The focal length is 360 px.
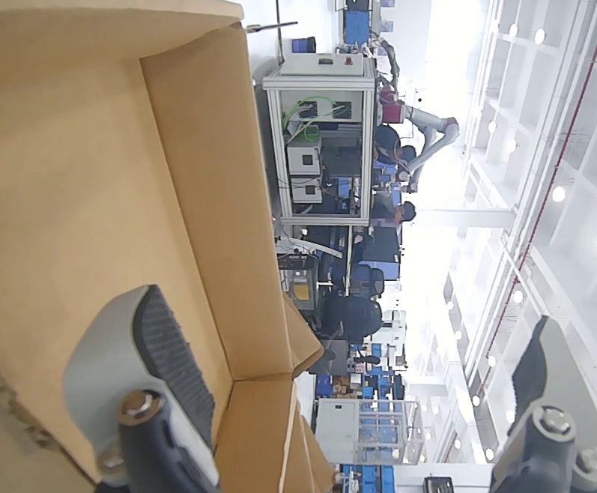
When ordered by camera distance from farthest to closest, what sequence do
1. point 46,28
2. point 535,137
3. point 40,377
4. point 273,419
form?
point 535,137 > point 273,419 > point 40,377 > point 46,28

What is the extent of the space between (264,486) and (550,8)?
491.6 cm

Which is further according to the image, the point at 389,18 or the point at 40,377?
the point at 389,18

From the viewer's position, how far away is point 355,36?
4307 mm

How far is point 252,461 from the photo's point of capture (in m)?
0.297

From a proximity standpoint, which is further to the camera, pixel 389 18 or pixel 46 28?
pixel 389 18

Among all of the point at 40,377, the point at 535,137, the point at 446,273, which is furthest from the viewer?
the point at 446,273

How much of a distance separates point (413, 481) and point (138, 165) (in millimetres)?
6829

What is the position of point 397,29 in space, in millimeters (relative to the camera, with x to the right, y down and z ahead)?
(1302, -2852, 4935)

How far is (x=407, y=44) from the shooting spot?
16.297ft

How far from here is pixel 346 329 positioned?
3.831 metres

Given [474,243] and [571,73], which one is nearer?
[571,73]

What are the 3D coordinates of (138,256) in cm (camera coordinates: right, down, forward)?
(-9.6, 0.7, 23.0)

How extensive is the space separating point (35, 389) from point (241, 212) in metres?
0.177

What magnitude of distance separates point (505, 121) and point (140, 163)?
516.6 centimetres

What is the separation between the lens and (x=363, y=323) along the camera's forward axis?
12.441ft

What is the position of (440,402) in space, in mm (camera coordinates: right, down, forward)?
(2044, 2256, 4746)

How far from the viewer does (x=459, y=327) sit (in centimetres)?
476.4

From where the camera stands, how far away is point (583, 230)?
299.2 cm

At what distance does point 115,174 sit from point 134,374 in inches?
6.22

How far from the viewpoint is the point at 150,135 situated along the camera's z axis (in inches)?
9.83

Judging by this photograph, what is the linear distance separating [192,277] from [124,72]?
0.142 m

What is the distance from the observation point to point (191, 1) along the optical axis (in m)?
0.157
